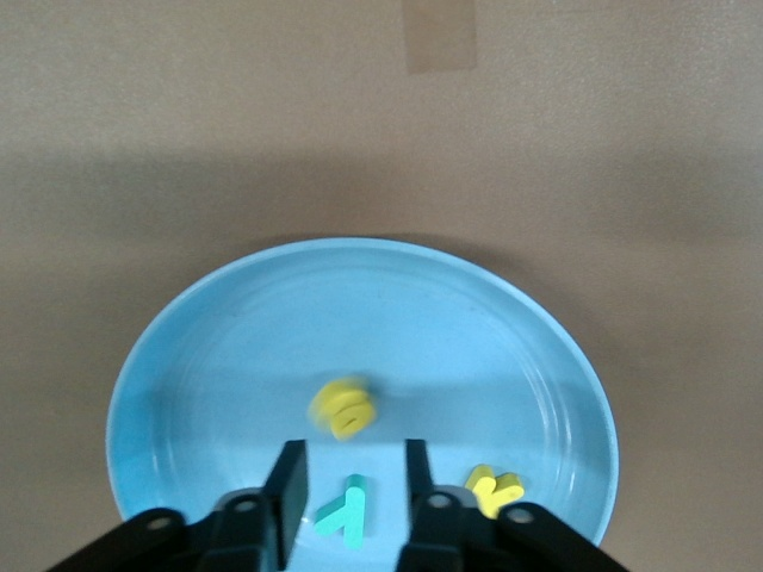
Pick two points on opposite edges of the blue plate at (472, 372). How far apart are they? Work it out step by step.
True size ≈ 18.2 cm
Opposite edges: (111, 405), (607, 405)
Apparent size = 607 − 111 = 496 px
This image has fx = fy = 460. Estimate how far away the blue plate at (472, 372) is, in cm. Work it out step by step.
Depth = focal length × true size / apparent size = 460 × 18.2 / 496 = 16.9 cm
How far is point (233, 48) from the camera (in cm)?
15.5
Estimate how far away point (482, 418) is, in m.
0.189
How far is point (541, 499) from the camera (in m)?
0.198
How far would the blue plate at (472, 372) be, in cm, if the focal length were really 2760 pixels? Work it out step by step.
Depth = focal length × true size / apparent size = 2760 × 18.2 / 496 = 101.3 cm
